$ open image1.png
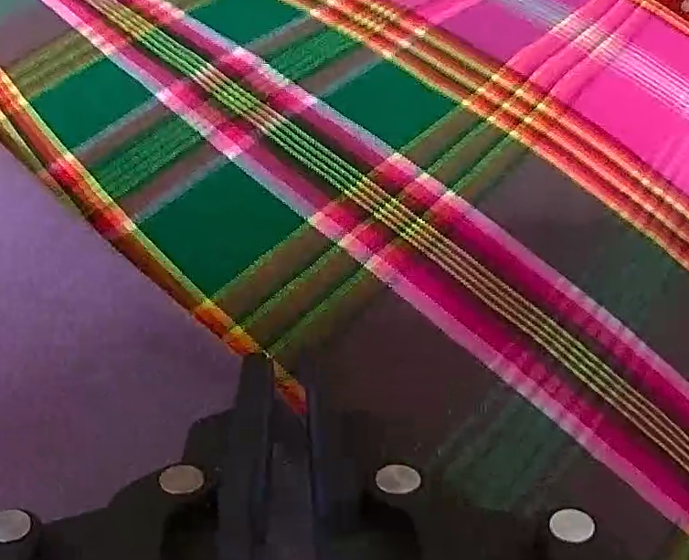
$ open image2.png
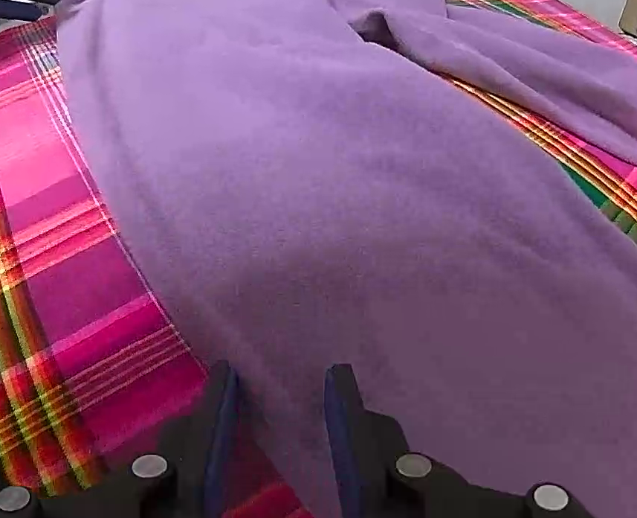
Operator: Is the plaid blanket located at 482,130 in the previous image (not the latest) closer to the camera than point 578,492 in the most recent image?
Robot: nope
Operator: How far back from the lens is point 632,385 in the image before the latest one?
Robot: 146 mm
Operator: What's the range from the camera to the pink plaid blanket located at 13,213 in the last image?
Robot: 166 mm
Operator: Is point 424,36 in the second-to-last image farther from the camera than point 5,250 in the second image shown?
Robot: yep
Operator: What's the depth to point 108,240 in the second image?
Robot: 162 mm
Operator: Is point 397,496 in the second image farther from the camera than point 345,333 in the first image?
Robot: nope
